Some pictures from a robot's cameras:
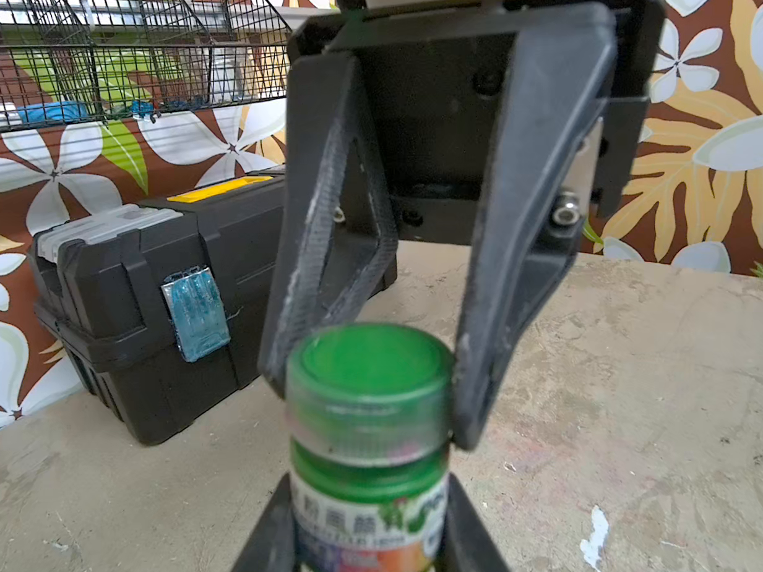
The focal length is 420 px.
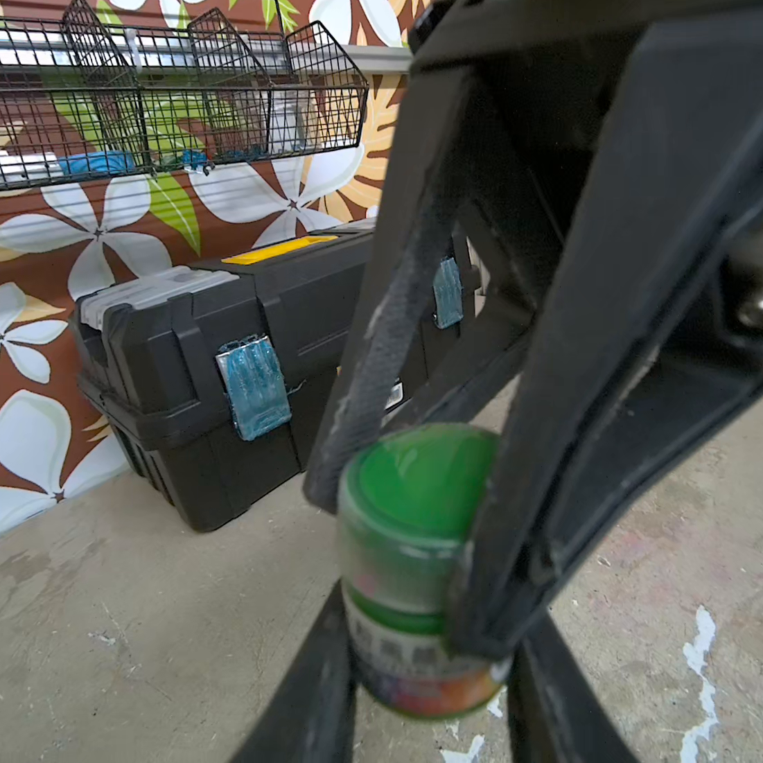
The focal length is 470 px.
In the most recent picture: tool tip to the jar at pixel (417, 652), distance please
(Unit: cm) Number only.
2.8
